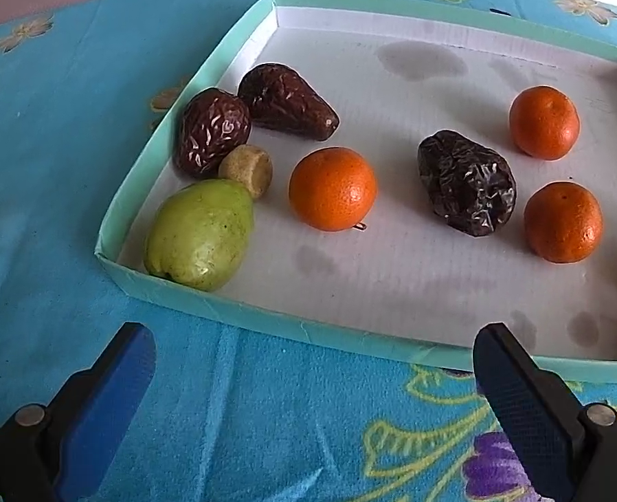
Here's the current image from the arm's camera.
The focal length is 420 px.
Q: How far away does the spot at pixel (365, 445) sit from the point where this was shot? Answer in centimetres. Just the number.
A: 13.4
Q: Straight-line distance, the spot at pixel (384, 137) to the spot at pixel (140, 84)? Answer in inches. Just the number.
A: 6.9
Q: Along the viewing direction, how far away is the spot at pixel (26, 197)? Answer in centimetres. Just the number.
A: 20.8
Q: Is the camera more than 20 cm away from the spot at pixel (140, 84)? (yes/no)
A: Yes.
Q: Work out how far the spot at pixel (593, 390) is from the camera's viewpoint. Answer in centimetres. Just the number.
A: 13.3
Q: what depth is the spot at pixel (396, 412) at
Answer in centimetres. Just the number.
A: 14.0
